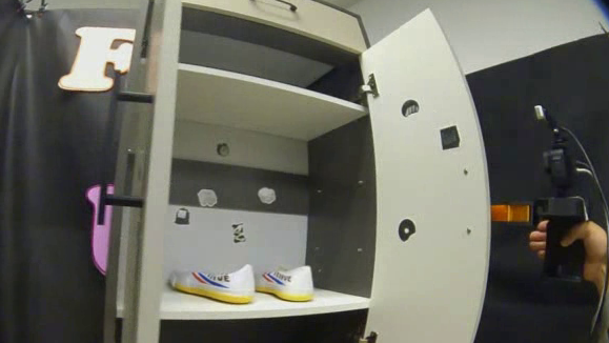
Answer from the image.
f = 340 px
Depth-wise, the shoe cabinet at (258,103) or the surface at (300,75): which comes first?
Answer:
the shoe cabinet at (258,103)
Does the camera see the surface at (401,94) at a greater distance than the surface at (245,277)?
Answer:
yes
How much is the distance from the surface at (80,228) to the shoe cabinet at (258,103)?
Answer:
570 millimeters
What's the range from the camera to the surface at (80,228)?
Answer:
698 millimeters
